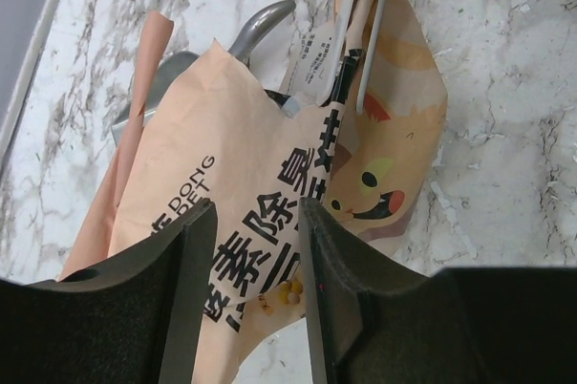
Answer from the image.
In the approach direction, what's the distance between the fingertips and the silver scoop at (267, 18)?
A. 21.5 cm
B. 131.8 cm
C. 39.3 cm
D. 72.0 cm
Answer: A
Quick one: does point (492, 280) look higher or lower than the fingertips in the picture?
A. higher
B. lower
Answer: B
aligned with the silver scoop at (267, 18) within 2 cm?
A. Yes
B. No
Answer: B
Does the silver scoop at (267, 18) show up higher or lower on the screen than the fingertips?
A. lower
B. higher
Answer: B
